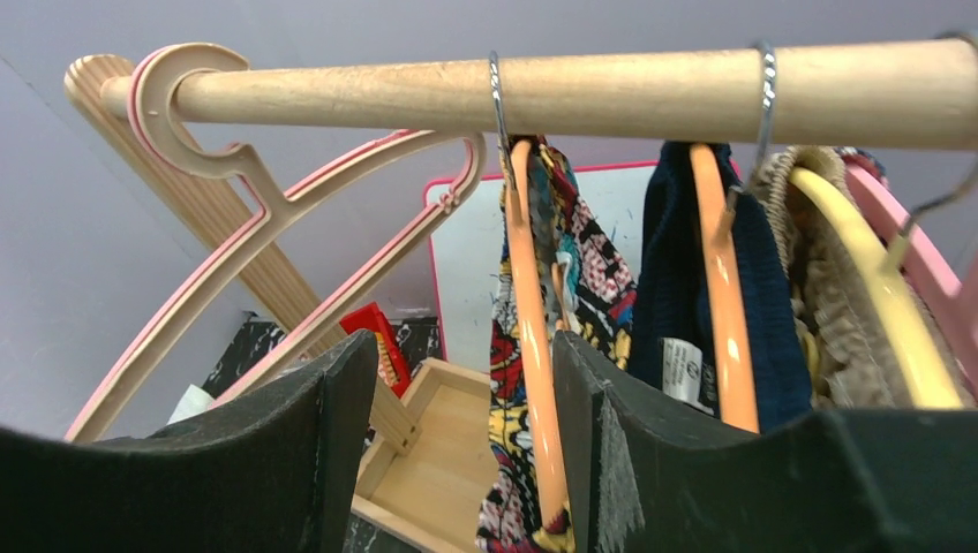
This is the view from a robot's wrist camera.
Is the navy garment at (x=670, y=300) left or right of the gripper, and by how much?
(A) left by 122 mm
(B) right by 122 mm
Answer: (B)
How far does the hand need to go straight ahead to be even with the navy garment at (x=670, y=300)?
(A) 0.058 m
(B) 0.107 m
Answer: (B)
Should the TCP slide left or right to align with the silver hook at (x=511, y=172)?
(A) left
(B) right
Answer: (B)
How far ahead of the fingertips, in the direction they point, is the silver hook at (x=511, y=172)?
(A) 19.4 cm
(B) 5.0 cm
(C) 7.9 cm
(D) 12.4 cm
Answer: (D)
